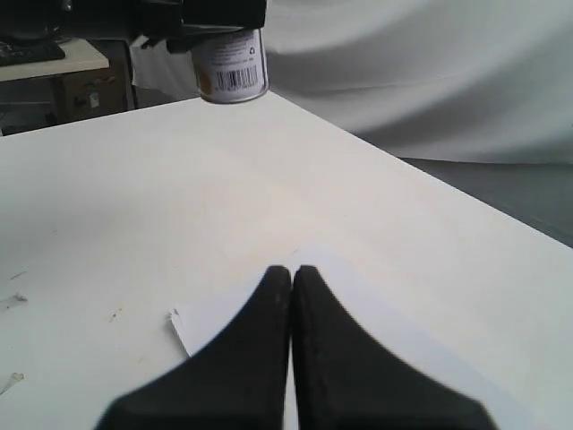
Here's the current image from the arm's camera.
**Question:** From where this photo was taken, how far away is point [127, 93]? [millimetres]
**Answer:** roughly 2763 mm

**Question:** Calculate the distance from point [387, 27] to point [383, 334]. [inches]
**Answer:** roughly 28.6 in

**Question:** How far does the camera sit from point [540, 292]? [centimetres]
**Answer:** roughly 54.0 cm

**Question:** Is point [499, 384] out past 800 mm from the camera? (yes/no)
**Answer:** no

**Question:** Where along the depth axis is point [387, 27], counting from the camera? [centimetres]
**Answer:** roughly 97.0 cm

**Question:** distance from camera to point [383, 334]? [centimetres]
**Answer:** roughly 47.5 cm

